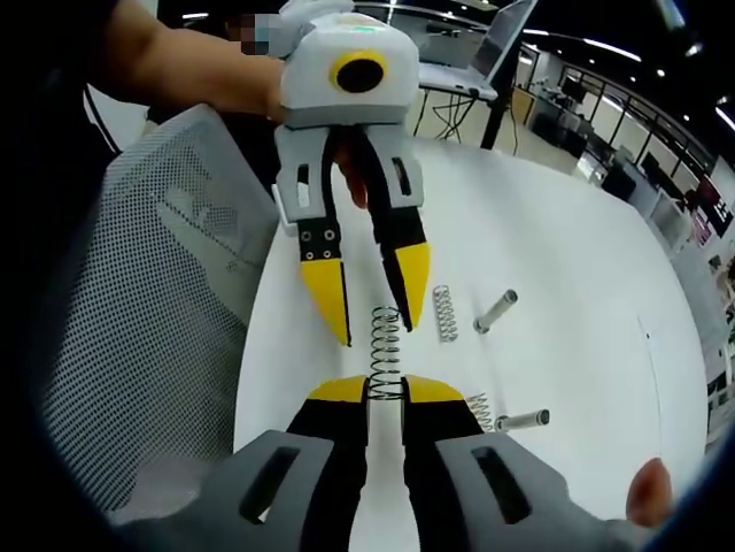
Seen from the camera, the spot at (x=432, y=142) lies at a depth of 0.455 m.
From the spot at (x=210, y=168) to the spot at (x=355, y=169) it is 0.157 m.
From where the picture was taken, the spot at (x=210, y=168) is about 0.189 m away.
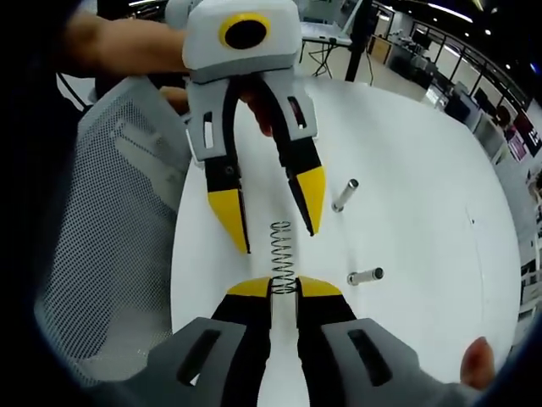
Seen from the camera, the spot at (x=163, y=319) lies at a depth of 0.182 m.
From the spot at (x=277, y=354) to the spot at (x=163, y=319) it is 0.175 m.
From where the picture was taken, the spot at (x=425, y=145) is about 0.320 m away.
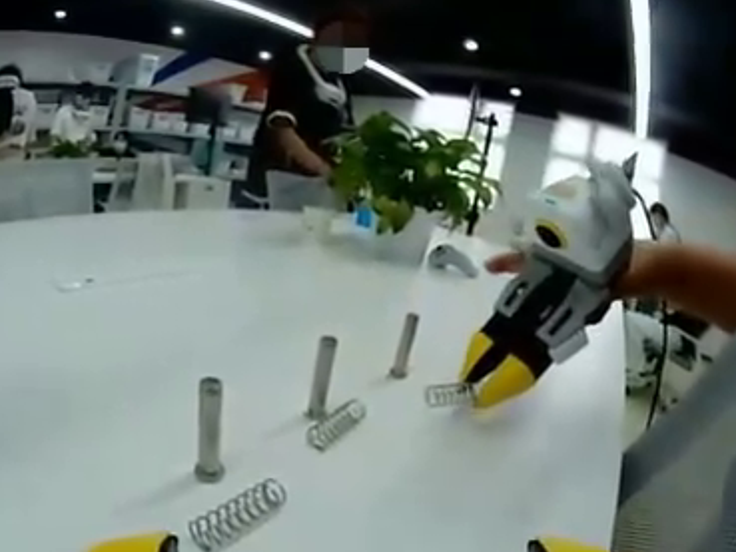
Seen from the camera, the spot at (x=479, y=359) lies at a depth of 0.311 m.
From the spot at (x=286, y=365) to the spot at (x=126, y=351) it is 0.138 m.
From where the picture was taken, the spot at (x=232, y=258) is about 0.680 m away.
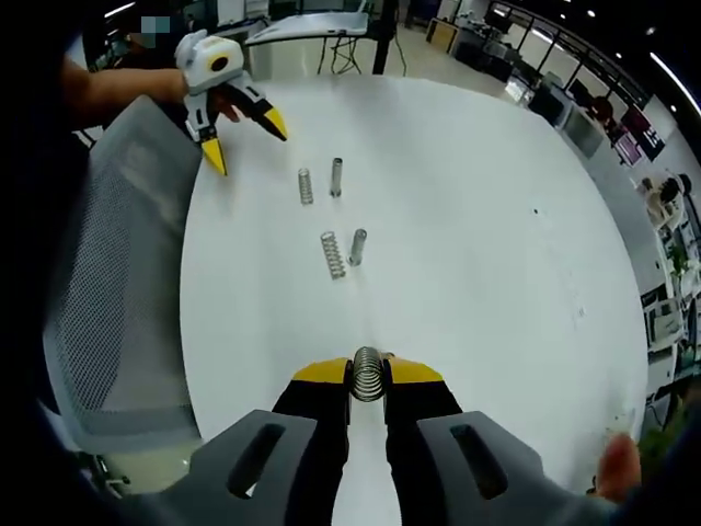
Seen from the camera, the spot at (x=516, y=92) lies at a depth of 2.745 m.
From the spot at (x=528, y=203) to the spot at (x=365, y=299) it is 0.369 m.
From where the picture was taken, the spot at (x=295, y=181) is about 0.294 m away.
